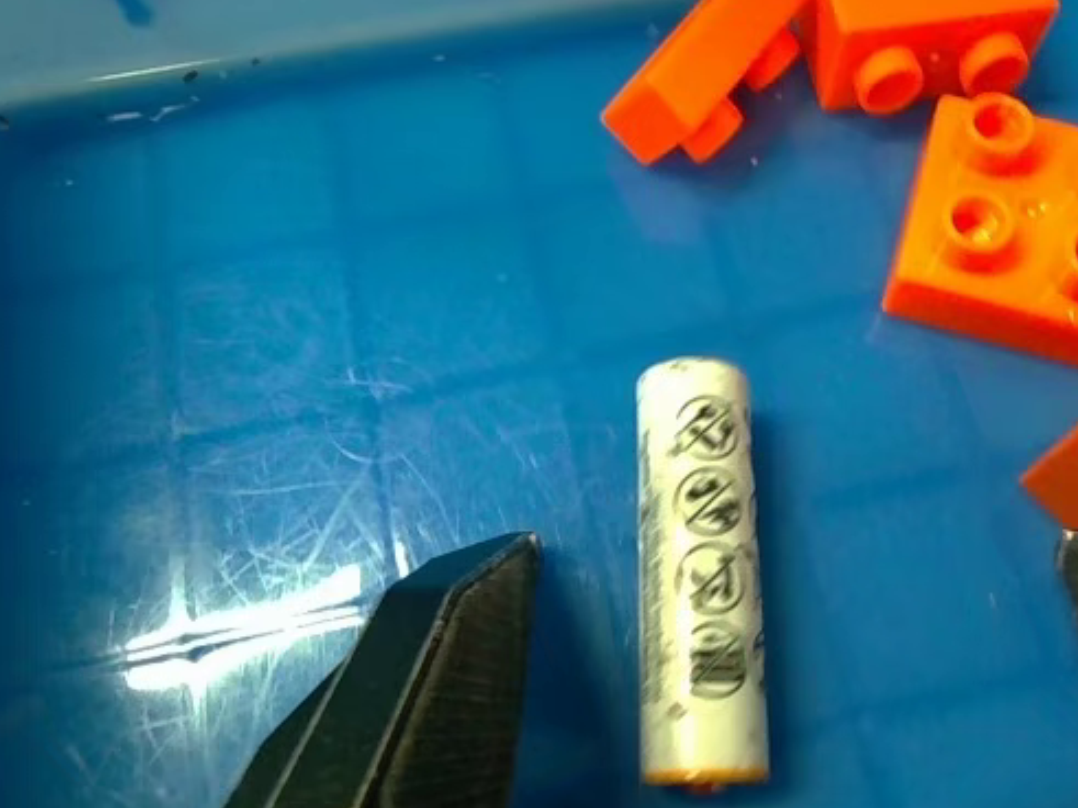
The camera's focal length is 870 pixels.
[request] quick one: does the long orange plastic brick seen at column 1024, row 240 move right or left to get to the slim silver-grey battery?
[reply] Left
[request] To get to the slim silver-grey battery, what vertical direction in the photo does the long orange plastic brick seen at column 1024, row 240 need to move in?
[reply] Down
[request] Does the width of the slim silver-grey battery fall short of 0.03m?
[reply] Yes
